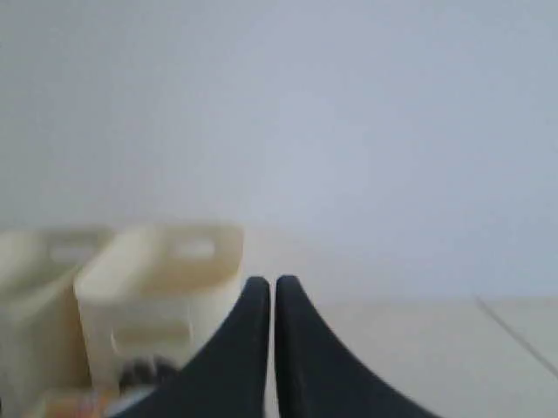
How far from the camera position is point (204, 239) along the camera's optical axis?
26.33 inches

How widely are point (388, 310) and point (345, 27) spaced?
450mm

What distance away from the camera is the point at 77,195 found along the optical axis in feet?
2.148

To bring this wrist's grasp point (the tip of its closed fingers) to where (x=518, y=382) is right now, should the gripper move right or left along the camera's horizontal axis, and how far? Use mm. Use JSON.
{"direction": "right", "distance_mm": 289}

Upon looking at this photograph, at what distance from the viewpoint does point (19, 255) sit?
65.1 cm

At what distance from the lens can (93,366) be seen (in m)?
0.459

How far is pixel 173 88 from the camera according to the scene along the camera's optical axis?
621mm

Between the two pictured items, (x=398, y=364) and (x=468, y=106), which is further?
(x=468, y=106)

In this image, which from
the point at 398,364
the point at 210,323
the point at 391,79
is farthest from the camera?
the point at 391,79

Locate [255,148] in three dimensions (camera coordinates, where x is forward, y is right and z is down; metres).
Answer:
(0.648, -0.032, -0.067)

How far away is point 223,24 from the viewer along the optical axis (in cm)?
60.1

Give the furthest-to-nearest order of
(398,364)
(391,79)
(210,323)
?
1. (391,79)
2. (398,364)
3. (210,323)

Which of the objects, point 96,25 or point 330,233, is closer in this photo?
point 96,25

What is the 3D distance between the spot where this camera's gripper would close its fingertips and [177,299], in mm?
334

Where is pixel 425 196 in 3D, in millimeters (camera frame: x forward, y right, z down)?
(678, 234, 6)

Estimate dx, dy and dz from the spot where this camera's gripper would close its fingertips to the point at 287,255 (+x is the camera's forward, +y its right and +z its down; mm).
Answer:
(572, 17, 70)

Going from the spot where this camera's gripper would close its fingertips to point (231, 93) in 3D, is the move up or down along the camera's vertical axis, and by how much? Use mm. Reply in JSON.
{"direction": "up", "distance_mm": 176}

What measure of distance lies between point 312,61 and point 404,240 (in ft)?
1.043

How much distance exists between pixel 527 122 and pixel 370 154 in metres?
0.241

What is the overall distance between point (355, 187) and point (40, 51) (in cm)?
49.2

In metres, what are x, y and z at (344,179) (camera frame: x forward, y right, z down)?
(0.666, 0.105, -0.020)

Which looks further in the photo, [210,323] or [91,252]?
[91,252]

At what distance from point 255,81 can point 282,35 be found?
7.4cm

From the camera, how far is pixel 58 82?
0.613 m

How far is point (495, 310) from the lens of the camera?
70.2 cm

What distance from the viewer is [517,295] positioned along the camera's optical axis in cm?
72.5

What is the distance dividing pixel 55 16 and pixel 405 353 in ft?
2.169
